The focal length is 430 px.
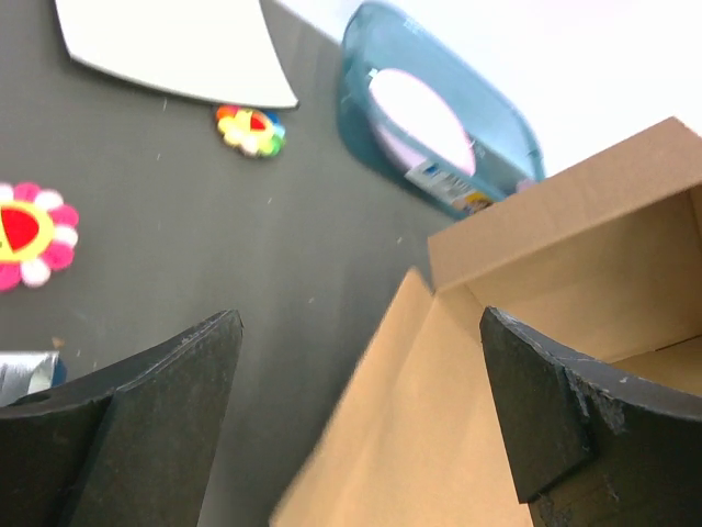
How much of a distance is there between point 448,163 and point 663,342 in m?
0.278

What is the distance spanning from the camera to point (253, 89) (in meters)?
0.442

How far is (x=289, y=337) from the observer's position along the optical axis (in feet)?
1.206

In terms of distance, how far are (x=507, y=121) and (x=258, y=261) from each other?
52.3cm

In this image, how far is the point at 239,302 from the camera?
0.354 m

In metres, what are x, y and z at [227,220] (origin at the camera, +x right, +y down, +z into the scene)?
(-0.114, -0.039, 0.379)

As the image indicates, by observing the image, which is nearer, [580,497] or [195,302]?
[580,497]

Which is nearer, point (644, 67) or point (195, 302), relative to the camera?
point (195, 302)

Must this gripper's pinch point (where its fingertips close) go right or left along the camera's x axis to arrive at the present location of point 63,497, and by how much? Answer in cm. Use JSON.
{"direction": "left", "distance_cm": 4.7}

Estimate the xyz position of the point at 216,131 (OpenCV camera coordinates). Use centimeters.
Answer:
(-13.5, -12.9, 41.3)

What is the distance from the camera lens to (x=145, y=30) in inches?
15.47

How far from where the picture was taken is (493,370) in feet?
0.446

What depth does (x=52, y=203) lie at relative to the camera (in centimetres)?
27.8

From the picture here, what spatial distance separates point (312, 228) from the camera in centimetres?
43.6

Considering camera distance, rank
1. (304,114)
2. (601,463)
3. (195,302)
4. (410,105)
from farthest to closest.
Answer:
(410,105), (304,114), (195,302), (601,463)

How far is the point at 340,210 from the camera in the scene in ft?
1.548

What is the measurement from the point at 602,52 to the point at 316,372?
64.5 cm

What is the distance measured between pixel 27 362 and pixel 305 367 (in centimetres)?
19.6

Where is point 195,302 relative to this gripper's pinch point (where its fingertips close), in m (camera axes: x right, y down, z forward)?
(-0.125, 0.010, 0.182)

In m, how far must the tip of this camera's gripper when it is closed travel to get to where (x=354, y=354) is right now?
0.261

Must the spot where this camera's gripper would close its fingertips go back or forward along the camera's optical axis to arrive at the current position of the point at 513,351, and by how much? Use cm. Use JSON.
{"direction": "back", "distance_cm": 3.2}

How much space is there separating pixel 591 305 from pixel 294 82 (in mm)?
408

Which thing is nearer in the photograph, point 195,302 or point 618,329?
point 195,302

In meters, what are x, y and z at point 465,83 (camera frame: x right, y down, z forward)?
(0.170, -0.281, 0.665)

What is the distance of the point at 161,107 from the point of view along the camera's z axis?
38.7 cm

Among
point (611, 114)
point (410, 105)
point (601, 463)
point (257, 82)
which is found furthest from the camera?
point (611, 114)

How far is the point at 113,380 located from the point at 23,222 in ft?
0.803
